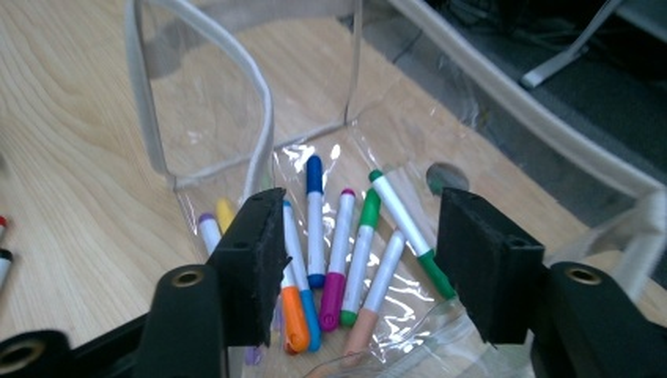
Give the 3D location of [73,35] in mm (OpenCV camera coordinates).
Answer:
(-319, -188, 416)

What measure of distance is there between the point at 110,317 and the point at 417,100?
1.293ft

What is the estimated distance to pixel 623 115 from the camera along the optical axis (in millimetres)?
1495

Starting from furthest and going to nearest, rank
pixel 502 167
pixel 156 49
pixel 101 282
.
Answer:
pixel 502 167 > pixel 101 282 > pixel 156 49

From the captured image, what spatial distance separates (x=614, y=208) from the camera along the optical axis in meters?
0.14

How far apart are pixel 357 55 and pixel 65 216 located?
0.991ft

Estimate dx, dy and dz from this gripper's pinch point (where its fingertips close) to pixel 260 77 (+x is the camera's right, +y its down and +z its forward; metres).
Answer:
(-0.040, -0.054, 0.033)

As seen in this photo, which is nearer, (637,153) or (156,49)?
(156,49)

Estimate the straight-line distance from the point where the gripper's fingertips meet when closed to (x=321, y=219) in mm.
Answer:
211

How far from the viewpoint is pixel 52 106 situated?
0.36 m

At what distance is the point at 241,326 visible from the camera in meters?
0.07

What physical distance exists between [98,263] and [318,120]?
256 mm

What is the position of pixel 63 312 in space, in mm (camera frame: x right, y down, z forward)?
(-211, 97, 266)

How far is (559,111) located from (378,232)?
1.50 metres

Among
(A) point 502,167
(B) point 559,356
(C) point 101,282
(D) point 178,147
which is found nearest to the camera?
(B) point 559,356

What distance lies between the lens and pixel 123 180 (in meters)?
0.33

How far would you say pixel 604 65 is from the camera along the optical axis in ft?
5.48

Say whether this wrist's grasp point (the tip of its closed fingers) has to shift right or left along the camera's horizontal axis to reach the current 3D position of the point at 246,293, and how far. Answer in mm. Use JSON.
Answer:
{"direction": "left", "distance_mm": 27}

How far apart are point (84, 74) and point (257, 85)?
36.0cm

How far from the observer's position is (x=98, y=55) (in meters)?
0.41

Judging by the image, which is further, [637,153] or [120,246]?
[637,153]

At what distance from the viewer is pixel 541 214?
37.2 cm

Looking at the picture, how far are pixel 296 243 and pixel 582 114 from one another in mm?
1652

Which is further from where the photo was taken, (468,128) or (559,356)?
(468,128)

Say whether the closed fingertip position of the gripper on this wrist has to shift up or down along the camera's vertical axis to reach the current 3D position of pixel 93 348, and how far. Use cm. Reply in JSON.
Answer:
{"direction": "down", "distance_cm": 2.1}

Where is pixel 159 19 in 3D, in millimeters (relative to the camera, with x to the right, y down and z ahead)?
(-94, -91, 183)

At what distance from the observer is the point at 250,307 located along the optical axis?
0.07 m
